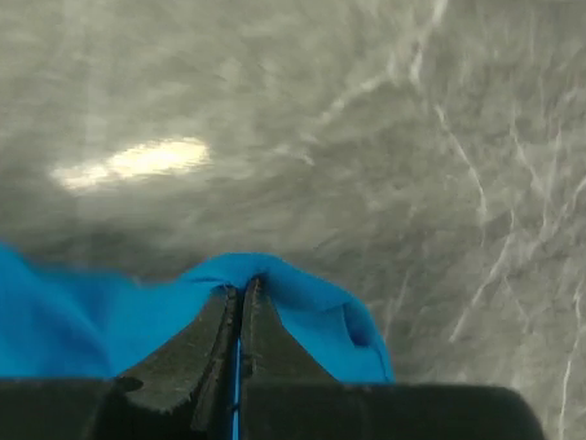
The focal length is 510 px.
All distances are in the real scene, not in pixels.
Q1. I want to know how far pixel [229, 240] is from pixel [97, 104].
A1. 0.13m

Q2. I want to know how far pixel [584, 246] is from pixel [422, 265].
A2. 0.10m

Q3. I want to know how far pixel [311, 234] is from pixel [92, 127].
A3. 0.17m

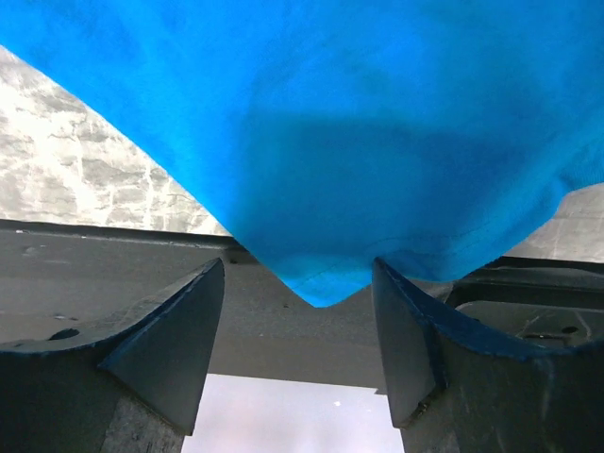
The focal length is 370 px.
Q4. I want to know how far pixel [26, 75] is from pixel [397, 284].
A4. 0.13m

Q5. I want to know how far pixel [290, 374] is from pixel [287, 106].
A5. 0.17m

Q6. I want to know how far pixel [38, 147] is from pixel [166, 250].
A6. 0.06m

